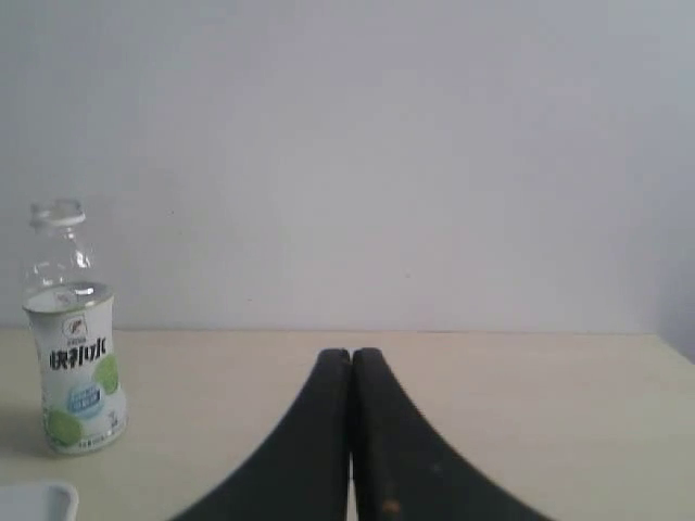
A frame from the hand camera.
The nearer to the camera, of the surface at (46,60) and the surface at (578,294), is the surface at (46,60).
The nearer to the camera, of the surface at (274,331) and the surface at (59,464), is the surface at (59,464).
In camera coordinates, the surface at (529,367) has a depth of 25 in.
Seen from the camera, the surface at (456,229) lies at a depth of 27 in.
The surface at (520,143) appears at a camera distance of 25 in.
